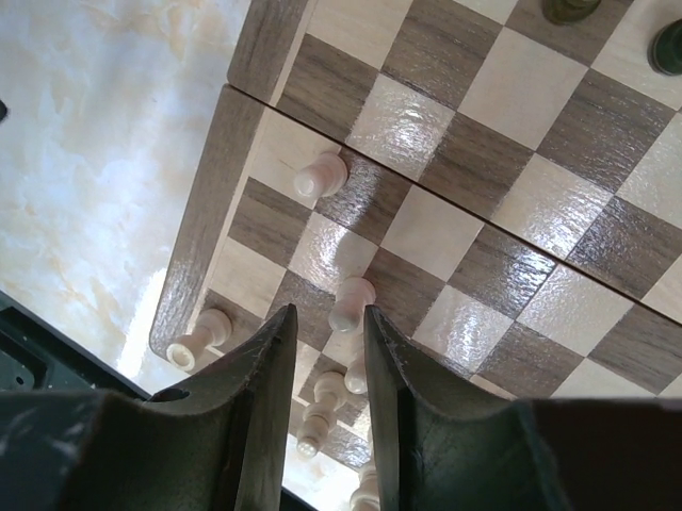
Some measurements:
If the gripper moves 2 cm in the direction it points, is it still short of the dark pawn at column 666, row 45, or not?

Yes.

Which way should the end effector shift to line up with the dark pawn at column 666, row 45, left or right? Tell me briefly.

Going by the photo, right.

